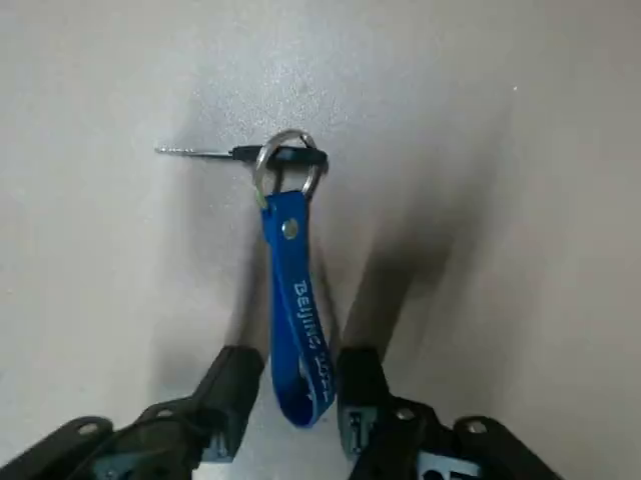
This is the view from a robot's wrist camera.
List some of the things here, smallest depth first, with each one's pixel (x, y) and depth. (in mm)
small black screwdriver: [286, 156]; 139 mm
blue keychain strap: [302, 373]; 154 mm

